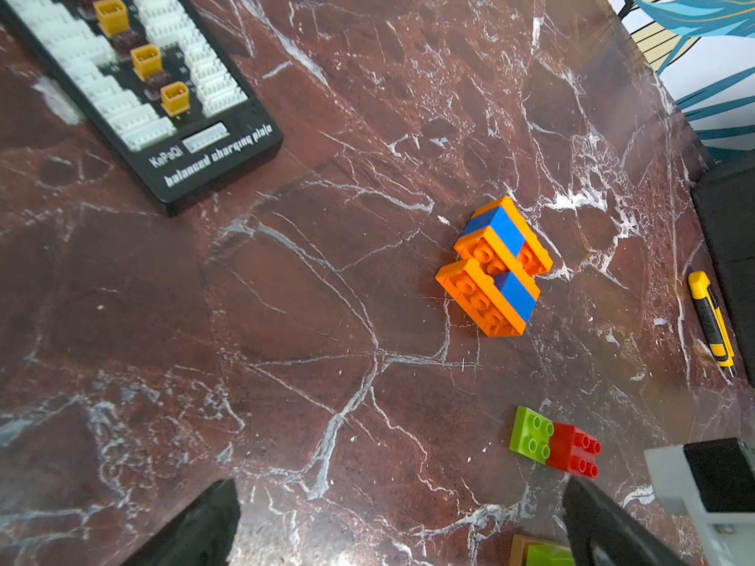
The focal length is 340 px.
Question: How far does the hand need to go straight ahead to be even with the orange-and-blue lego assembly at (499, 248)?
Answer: 6.2 in

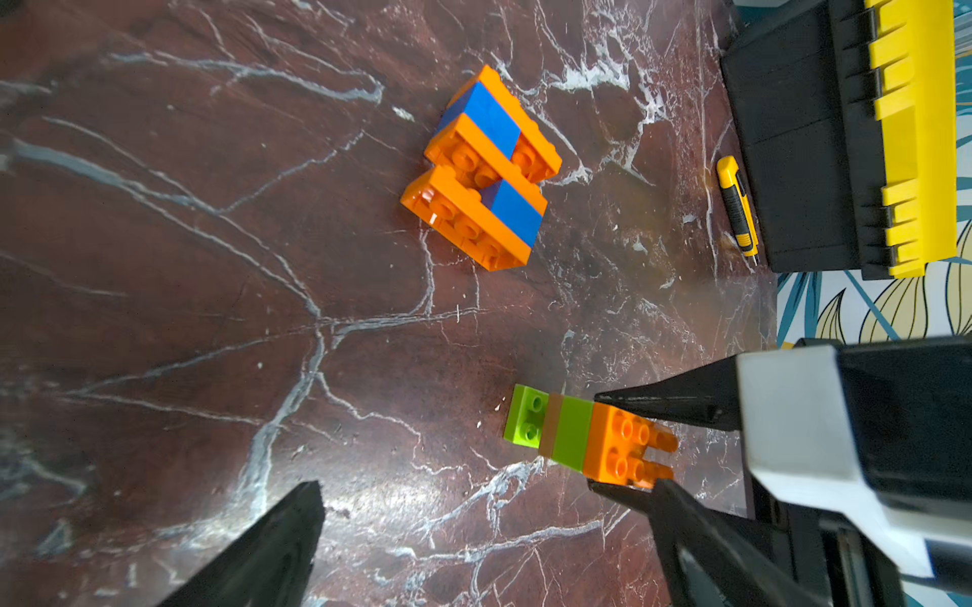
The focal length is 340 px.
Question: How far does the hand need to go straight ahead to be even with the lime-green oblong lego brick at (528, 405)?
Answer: 3.6 in

